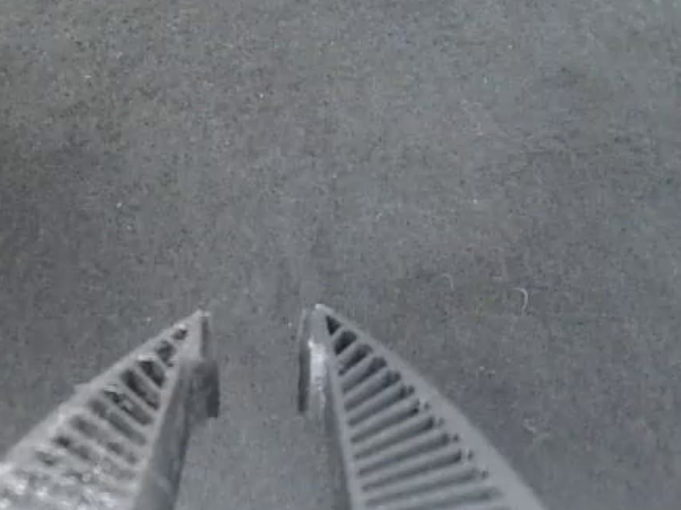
What's the 3D distance pixel 621,233 to pixel 470,114, in millimeters? Roughly is fine.

48

I want to know how far pixel 148,254 is from the camera. Report lengths in millimeters. Roughly is fine.

176

Checking: how far is pixel 680,323 from my camera right now, in millimeters? Roughly is fine.

181

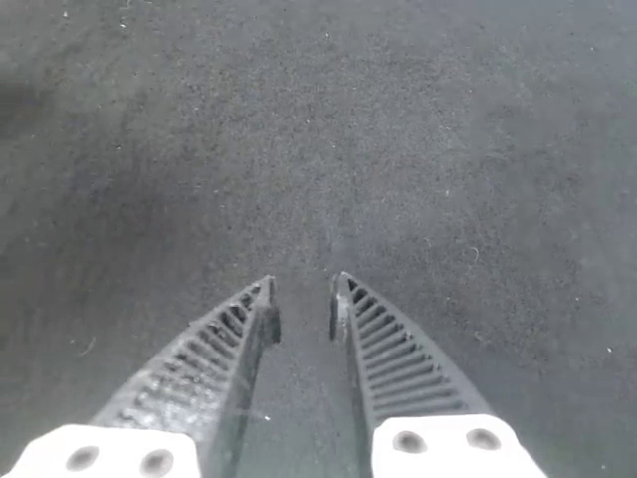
What's the 3D distance pixel 82,29 to pixel 85,258, in millimeters? Roughly is fine.

108

I want to know how far pixel 518,181 is from the camera. Report lengths in millimeters. Roughly is fine.

180

Checking: how far is pixel 276,439 from my camera right now, in millimeters? Roughly is fine.

154

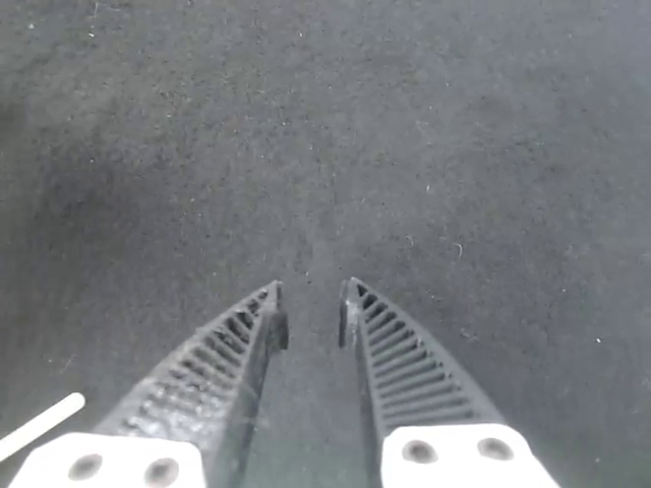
What's the 3D distance pixel 435,96 to pixel 352,451, in millimeters? Roughly is fine.

140

I want to know how far pixel 107,278 is from the camera. Report lengths in millimeters. Roughly is fine.

171

Checking: how far is pixel 15,292 from my camera right now, in millimeters? Roughly is fine.

170

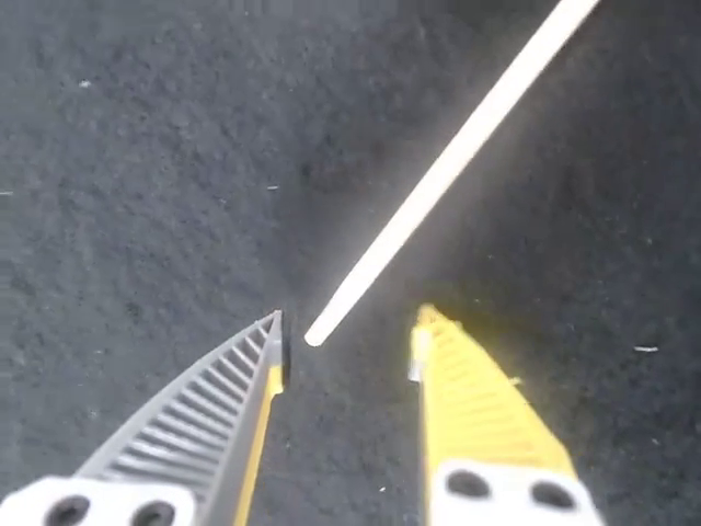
What's the 3D distance pixel 160,307 to pixel 314,252, in millimeters? Roughly is fine.

54

I want to know how far pixel 215,158 is from the camera. Report lengths in millimeters. Roughly is fine.

140

Checking: how far is pixel 314,252 from my camera right now, in millimeters? Roughly is fine.

136

